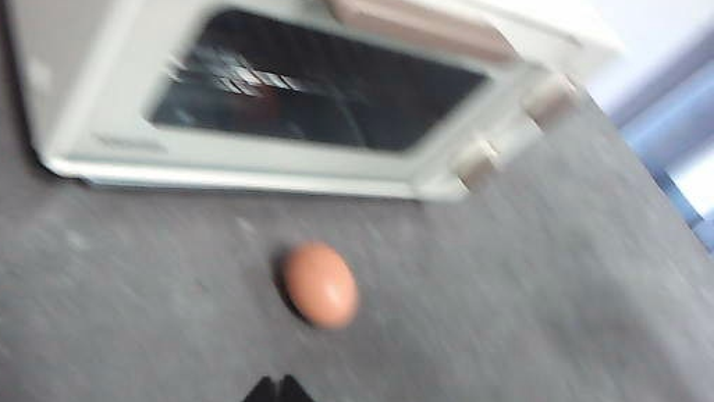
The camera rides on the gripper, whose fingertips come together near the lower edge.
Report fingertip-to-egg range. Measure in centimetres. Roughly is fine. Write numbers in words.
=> twenty-nine centimetres
